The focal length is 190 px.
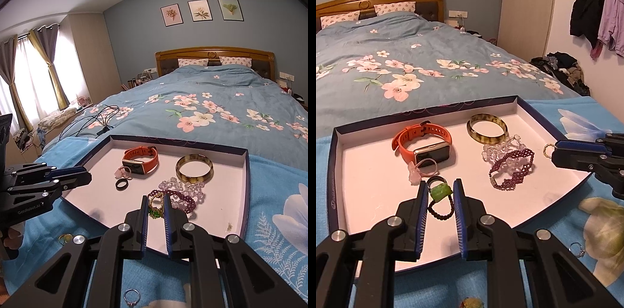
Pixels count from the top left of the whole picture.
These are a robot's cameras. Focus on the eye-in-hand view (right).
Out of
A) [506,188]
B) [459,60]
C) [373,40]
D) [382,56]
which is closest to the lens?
[506,188]

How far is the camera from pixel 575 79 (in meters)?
1.362

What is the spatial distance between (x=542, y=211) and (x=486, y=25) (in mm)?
2650

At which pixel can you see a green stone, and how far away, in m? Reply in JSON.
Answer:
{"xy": [440, 190], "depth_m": 0.125}

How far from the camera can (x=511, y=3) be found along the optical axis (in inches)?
69.27

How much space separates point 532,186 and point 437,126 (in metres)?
0.144

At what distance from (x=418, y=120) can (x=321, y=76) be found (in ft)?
1.675

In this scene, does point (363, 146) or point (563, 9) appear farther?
point (563, 9)

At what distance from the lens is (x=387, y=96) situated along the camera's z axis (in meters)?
0.404

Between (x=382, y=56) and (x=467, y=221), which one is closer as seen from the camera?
(x=467, y=221)

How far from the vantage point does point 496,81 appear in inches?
24.35

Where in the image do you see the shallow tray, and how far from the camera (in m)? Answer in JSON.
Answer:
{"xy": [333, 173], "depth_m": 0.155}

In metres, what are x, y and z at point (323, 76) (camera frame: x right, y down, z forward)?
(-0.468, -0.249, 0.423)

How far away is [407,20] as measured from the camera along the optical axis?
4.330ft

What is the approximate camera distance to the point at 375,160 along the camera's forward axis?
20.4 cm

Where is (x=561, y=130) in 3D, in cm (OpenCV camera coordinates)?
(17.2, -3.9, 31.3)

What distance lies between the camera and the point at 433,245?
5.95 inches

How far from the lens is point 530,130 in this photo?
29.7 centimetres

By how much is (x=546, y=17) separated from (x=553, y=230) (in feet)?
6.939
